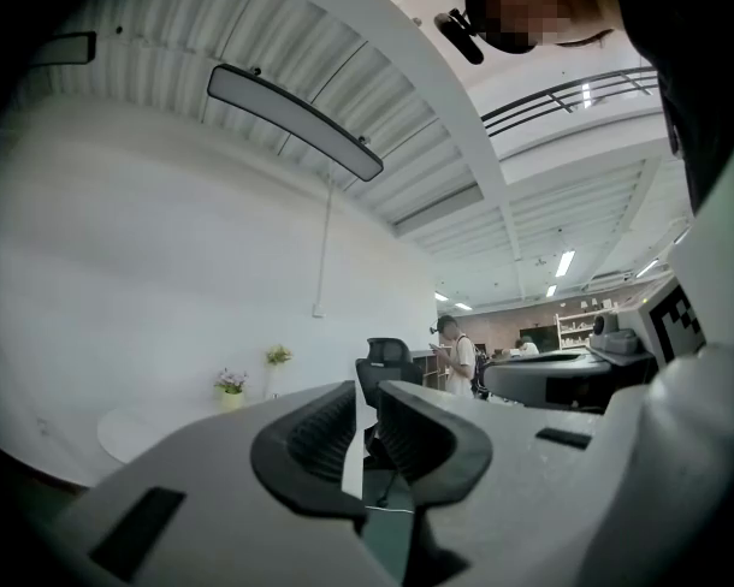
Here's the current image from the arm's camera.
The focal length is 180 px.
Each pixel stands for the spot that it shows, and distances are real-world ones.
distance the point at (291, 322) and the point at (344, 265) 0.68 meters
The point at (407, 307) is how far from the camera? 2.11 meters
Calculate the distance from the point at (424, 355) to the point at (319, 207). 1.90 meters
Could you estimate how far the point at (424, 355) is from the camera? 1.99 meters
the point at (319, 207) vs the point at (247, 322), which is further away the point at (319, 207)
